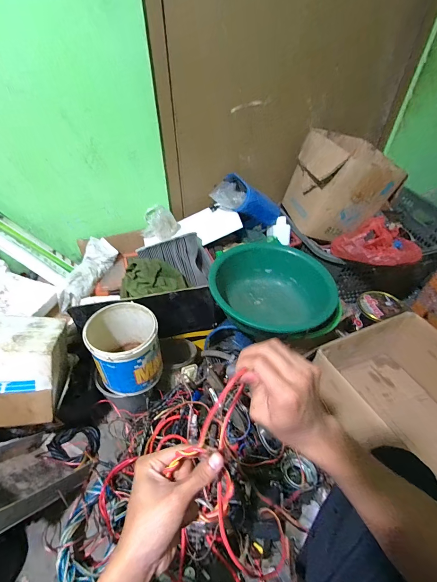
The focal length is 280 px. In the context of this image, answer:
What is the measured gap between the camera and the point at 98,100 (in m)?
0.794

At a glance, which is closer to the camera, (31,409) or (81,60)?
(31,409)

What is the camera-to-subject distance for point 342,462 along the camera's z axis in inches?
11.68

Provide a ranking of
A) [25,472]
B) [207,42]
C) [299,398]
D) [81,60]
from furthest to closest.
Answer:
[207,42] > [81,60] > [25,472] > [299,398]

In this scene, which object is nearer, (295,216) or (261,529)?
(261,529)

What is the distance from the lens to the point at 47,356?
57.6 centimetres

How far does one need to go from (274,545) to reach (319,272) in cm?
72.5

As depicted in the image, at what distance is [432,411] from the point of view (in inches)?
34.13

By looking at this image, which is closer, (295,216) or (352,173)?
(352,173)

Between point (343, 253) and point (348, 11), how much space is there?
68.2cm

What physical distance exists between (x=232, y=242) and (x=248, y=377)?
78.7 centimetres

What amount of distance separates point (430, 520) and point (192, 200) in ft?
3.382

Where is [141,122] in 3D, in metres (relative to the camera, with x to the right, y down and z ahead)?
(-0.229, -0.486, 0.854)

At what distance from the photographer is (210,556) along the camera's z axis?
601 mm

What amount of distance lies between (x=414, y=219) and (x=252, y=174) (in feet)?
2.169

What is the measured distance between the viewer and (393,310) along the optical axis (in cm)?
98.0

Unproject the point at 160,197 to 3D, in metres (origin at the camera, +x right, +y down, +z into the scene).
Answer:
(-0.209, -0.322, 1.006)

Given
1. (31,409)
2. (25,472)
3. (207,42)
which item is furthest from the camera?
(207,42)

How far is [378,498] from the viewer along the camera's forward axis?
11.30 inches

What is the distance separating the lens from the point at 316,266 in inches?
35.00

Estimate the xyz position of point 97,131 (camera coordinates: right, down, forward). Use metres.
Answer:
(-0.357, -0.457, 0.835)

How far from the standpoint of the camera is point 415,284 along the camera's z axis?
116.8 cm

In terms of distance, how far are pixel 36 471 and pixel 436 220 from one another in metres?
1.517
